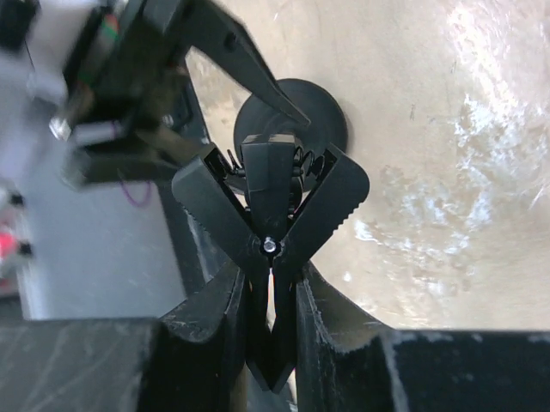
(1) Give the depth of the surface at (87, 170) relative to the camera.
Solution: 17.5 centimeters
(2) Give the depth of the surface at (170, 132) relative to the camera.
Solution: 24.4 centimeters
(3) Give the depth of the spring clip located at (268, 196) relative to the camera.
Solution: 11.3 centimeters
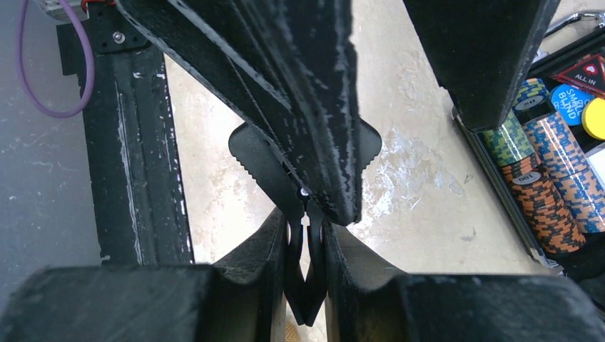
(4) Give the depth of the surface at (349, 269) relative to the camera.
Solution: 7.7 centimeters
(5) Give the depth of the surface at (16, 189) relative to the camera.
Solution: 38.4 centimeters
(6) Give the depth of the surface at (571, 28) relative to the camera.
Solution: 37.2 centimeters
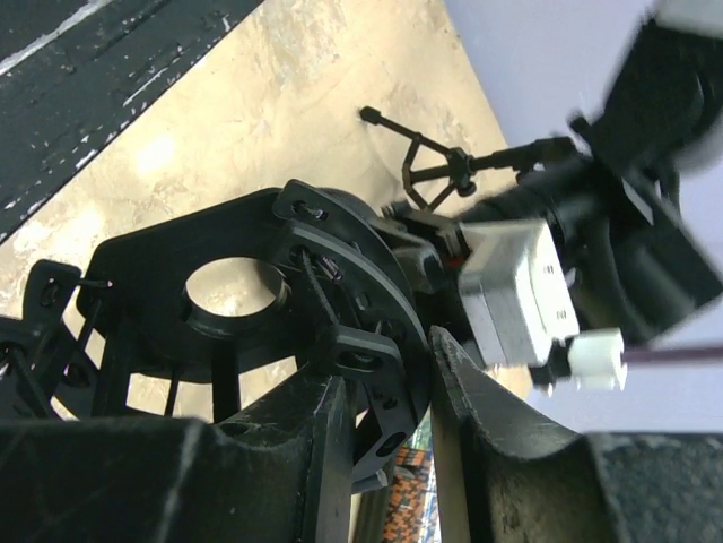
(7) Give the depth of the black shock mount located at (238, 294) relative to the camera.
Solution: 40.8 centimeters
(8) Give the depth of the surface at (131, 336) relative to the camera.
Solution: 14.7 centimeters
(9) Give the depth of the surface at (225, 401) relative to the camera.
Solution: 15.7 centimeters
